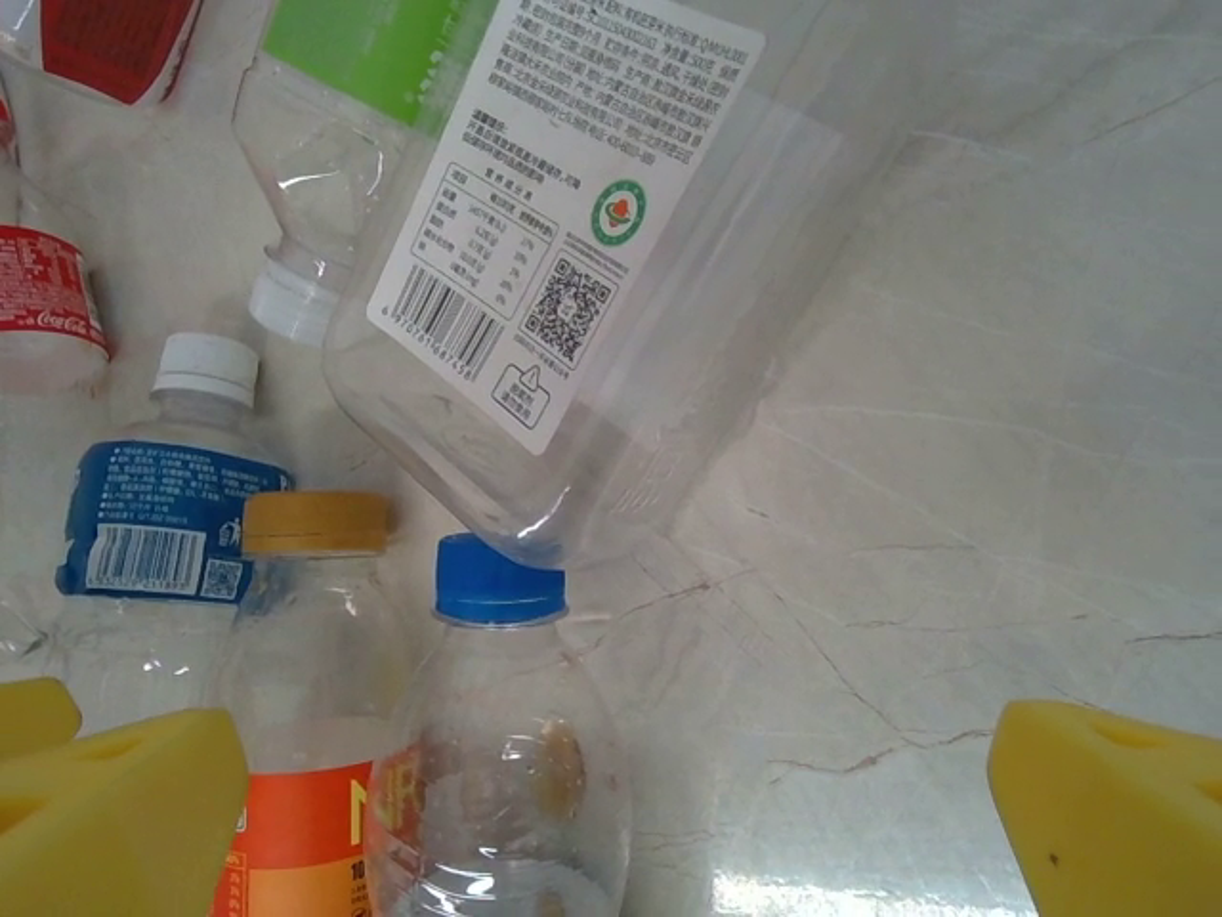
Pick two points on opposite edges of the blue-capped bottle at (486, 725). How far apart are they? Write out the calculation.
Real size ≈ 5.5 cm
Edge pixels: (396, 725), (613, 725)
Size in pixels = 613 - 396 = 217 px
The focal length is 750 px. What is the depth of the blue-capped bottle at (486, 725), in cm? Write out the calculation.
Depth = focal length · real size / size in pixels = 750 · 5.5 / 217 = 19.0 cm
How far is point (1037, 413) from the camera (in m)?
0.15
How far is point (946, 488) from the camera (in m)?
0.16
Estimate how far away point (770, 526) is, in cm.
17.9
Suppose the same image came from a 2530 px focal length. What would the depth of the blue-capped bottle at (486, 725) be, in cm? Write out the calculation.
Depth = focal length · real size / size in pixels = 2530 · 5.5 / 217 = 64.1 cm
